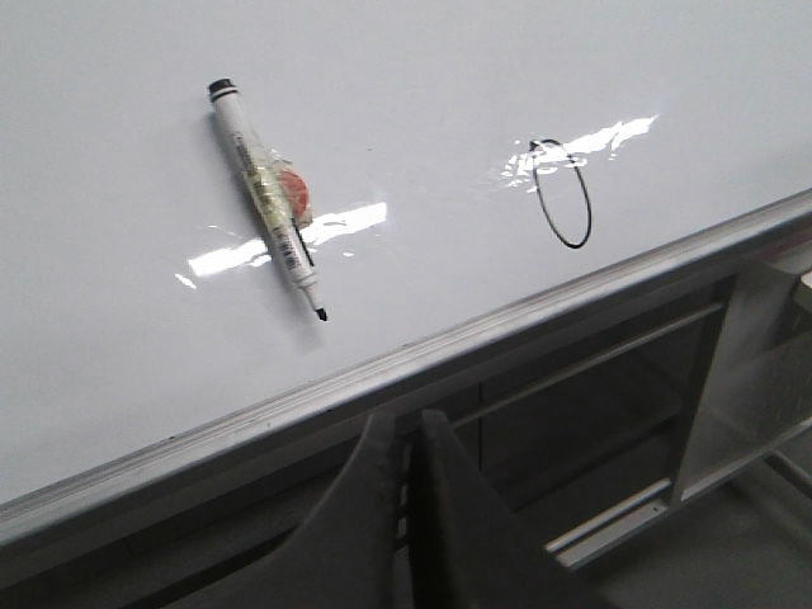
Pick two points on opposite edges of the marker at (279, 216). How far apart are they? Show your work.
Physical span: about 13.5 cm
Opposite edges: (219, 80), (325, 320)
Span in the image = sqrt((325 - 219)^2 + (320 - 80)^2) = 262 px
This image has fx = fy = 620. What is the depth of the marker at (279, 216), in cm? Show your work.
Distance from the camera = focal length * physical span / span in the image = 620 * 13.5 / 262 = 31.9 cm
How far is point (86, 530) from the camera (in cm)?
32.2
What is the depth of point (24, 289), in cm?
30.8
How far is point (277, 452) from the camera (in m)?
0.359
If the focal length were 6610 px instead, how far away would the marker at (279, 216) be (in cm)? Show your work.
Distance from the camera = focal length * physical span / span in the image = 6610 * 13.5 / 262 = 340.6 cm
